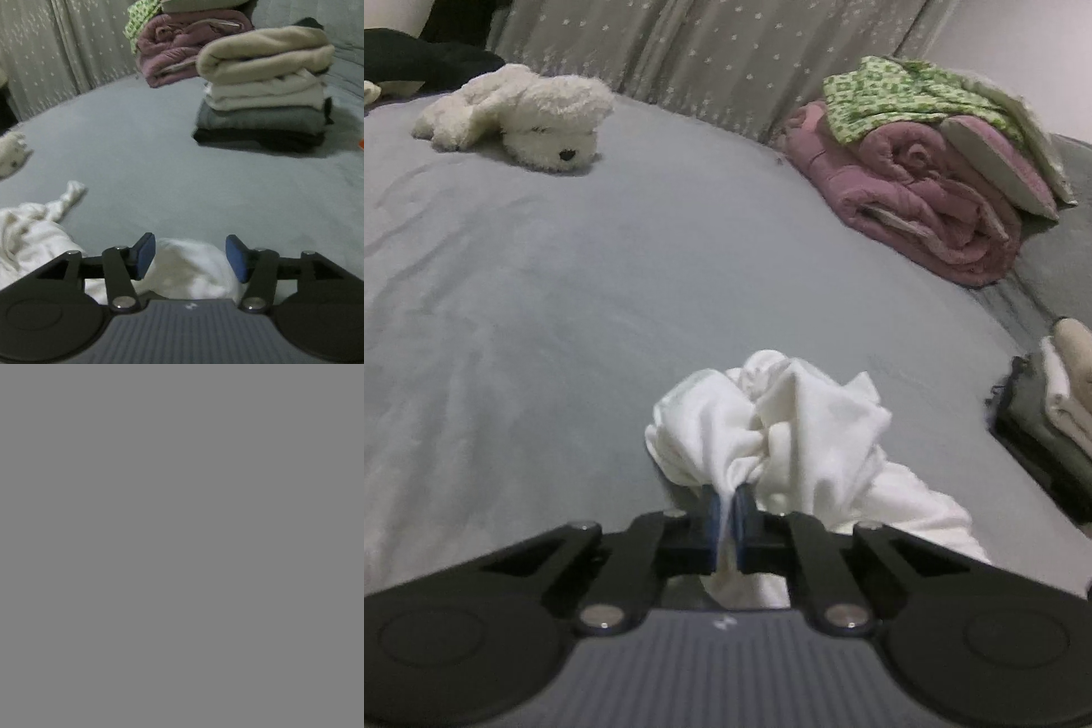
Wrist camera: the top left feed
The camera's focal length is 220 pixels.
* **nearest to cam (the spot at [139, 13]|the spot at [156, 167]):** The spot at [156, 167].
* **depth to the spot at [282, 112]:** 271 millimeters.
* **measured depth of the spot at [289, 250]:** 180 millimeters.
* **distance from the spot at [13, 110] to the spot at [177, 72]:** 2391 millimeters.
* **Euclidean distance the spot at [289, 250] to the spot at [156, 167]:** 238 millimeters.
